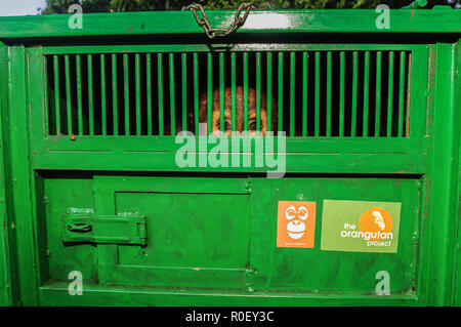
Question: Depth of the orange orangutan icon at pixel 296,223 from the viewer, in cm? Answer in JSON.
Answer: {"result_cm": 127.4}

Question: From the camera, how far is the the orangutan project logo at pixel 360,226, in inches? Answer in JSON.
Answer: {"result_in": 49.9}

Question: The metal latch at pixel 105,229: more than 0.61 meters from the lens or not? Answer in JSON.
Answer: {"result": true}

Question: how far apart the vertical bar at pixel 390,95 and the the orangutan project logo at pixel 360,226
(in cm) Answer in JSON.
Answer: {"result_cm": 31.8}

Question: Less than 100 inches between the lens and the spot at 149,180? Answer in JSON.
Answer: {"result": true}

